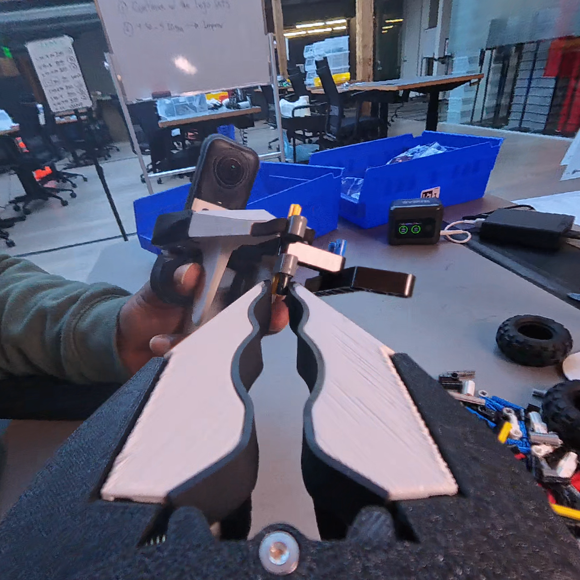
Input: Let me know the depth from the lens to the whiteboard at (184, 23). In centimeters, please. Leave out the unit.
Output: 213.8
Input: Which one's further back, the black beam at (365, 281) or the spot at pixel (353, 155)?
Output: spot at pixel (353, 155)
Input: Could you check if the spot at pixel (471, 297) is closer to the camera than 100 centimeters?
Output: yes
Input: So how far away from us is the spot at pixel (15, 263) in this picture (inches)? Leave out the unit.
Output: 14.7
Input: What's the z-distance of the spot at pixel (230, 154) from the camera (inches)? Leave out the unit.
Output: 11.1
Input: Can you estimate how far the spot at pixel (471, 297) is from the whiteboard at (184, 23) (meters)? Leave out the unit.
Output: 2.400
